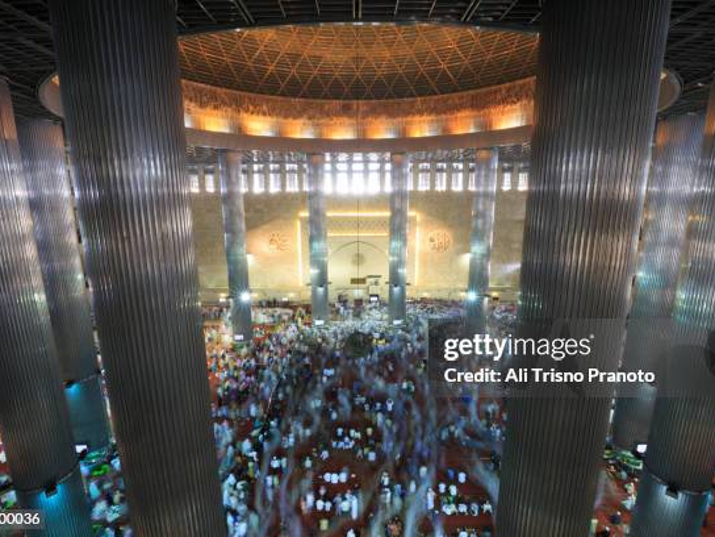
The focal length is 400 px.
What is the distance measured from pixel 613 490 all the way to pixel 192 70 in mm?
19500

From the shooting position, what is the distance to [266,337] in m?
22.8

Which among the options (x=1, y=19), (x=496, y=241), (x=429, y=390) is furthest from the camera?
(x=496, y=241)

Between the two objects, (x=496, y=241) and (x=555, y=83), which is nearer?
(x=555, y=83)

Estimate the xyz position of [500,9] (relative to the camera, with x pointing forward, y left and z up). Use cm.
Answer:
(658, -235, 426)

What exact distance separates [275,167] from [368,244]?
8.81 m

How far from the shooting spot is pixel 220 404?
1516cm

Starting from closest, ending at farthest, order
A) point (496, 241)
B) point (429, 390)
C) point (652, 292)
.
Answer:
point (652, 292), point (429, 390), point (496, 241)

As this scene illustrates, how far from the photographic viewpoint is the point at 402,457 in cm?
1223

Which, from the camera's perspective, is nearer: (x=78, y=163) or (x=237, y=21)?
(x=78, y=163)

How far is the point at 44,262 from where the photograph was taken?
12230 millimetres

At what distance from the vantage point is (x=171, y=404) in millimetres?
5034

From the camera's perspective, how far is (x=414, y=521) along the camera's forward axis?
9.98 metres

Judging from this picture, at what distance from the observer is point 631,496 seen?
1108 cm

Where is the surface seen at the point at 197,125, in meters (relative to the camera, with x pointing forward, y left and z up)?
(16.23, 6.53, 5.82)

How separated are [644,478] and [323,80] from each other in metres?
16.8

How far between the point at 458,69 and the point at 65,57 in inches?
571

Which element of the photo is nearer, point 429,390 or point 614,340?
point 614,340

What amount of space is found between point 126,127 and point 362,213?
990 inches

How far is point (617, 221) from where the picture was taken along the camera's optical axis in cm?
470

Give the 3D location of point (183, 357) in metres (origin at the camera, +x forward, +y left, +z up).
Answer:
(5.09, 2.23, -1.14)

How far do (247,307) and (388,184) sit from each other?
13.8 meters

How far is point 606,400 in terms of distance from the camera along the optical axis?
5.11 m
